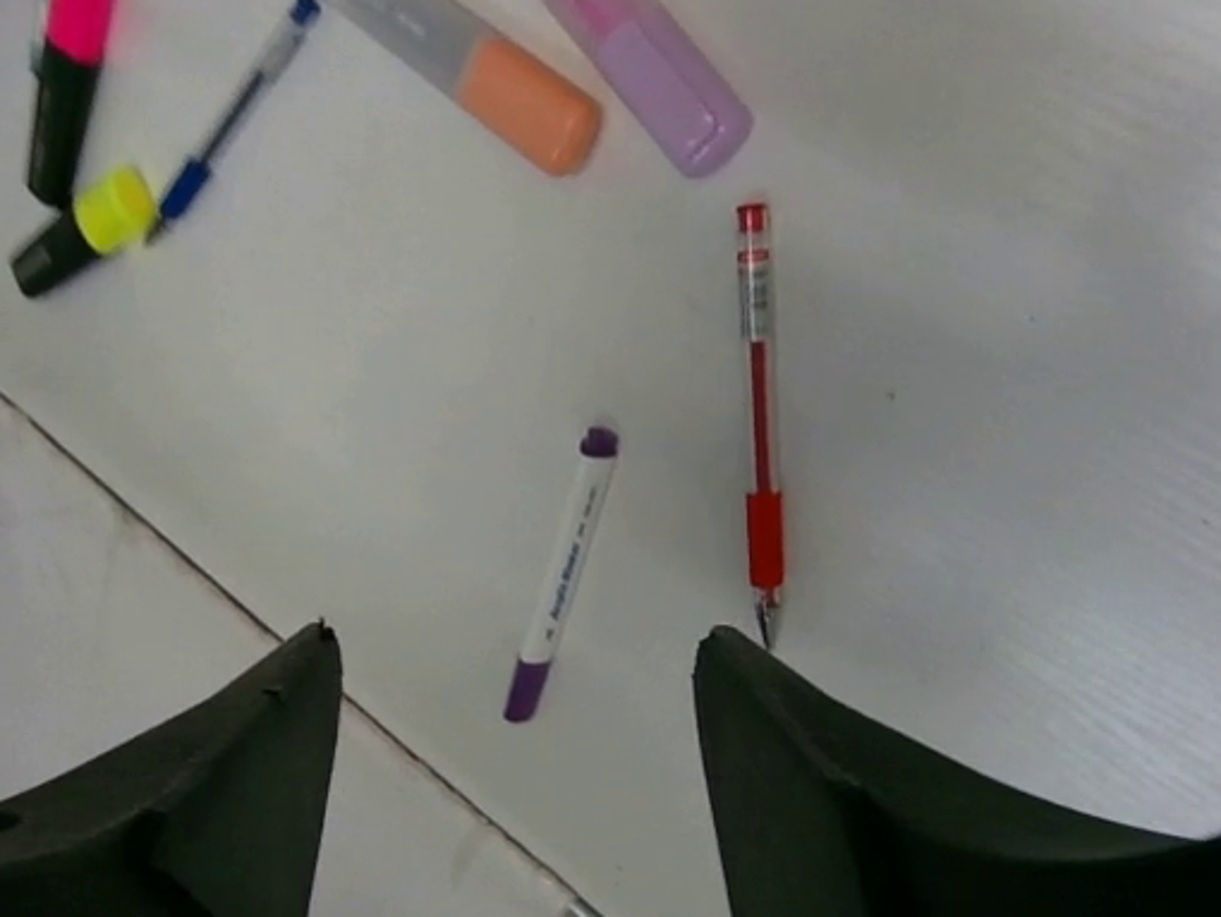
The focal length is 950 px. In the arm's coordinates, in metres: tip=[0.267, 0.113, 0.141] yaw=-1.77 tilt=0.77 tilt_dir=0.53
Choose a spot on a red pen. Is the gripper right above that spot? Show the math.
Red pen: at (764, 503)
Going straight down, the gripper lands at: (816, 442)
Offset right in the picture ≈ -0.012 m
Offset up in the picture ≈ -0.020 m
Picture right, in the arm's axes = (cos(yaw), sin(yaw)) = (cos(-1.77), sin(-1.77)) = (-0.198, -0.980)
Picture up, in the arm's axes = (-sin(yaw), cos(yaw)) = (0.980, -0.198)
Move = offset right × picture right + offset up × picture up = -0.012 × (-0.198, -0.980) + (-0.020) × (0.980, -0.198) = (-0.017, 0.016) m
Target = tip + move = (0.267, 0.113) + (-0.017, 0.016) = (0.250, 0.129) m
Distance to move = √((-0.017)² + 0.016²) = 0.023 m
Lined up (within 0.02 m)? 0.023 ≥ 0.02, so no
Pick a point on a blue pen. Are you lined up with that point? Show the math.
Blue pen: at (286, 41)
Going straight down, the gripper lands at: (816, 442)
Offset right in the picture ≈ -0.198 m
Offset up in the picture ≈ 0.123 m
Picture right, in the arm's axes = (cos(yaw), sin(yaw)) = (cos(-1.77), sin(-1.77)) = (-0.198, -0.980)
Picture up, in the arm's axes = (-sin(yaw), cos(yaw)) = (0.980, -0.198)
Move = offset right × picture right + offset up × picture up = -0.198 × (-0.198, -0.980) + 0.123 × (0.980, -0.198) = (0.160, 0.170) m
Target = tip + move = (0.267, 0.113) + (0.160, 0.170) = (0.427, 0.283) m
Distance to move = √(0.160² + 0.170²) = 0.233 m
Lined up (within 0.02 m)? 0.233 ≥ 0.02, so no
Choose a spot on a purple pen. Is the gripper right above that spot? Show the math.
Purple pen: at (599, 448)
Going straight down, the gripper lands at: (816, 442)
Offset right in the picture ≈ -0.069 m
Offset up in the picture ≈ -0.010 m
Picture right, in the arm's axes = (cos(yaw), sin(yaw)) = (cos(-1.77), sin(-1.77)) = (-0.198, -0.980)
Picture up, in the arm's axes = (-sin(yaw), cos(yaw)) = (0.980, -0.198)
Move = offset right × picture right + offset up × picture up = -0.069 × (-0.198, -0.980) + (-0.010) × (0.980, -0.198) = (0.004, 0.070) m
Target = tip + move = (0.267, 0.113) + (0.004, 0.070) = (0.271, 0.183) m
Distance to move = √(0.004² + 0.070²) = 0.070 m
Lined up (within 0.02 m)? 0.070 ≥ 0.02, so no
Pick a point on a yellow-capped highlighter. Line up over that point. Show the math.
Yellow-capped highlighter: at (111, 216)
Going straight down, the gripper lands at: (816, 442)
Offset right in the picture ≈ -0.300 m
Offset up in the picture ≈ 0.064 m
Picture right, in the arm's axes = (cos(yaw), sin(yaw)) = (cos(-1.77), sin(-1.77)) = (-0.198, -0.980)
Picture up, in the arm's axes = (-sin(yaw), cos(yaw)) = (0.980, -0.198)
Move = offset right × picture right + offset up × picture up = -0.300 × (-0.198, -0.980) + 0.064 × (0.980, -0.198) = (0.122, 0.281) m
Target = tip + move = (0.267, 0.113) + (0.122, 0.281) = (0.389, 0.394) m
Distance to move = √(0.122² + 0.281²) = 0.306 m
Already lined up (within 0.02 m)? 0.306 ≥ 0.02, so no
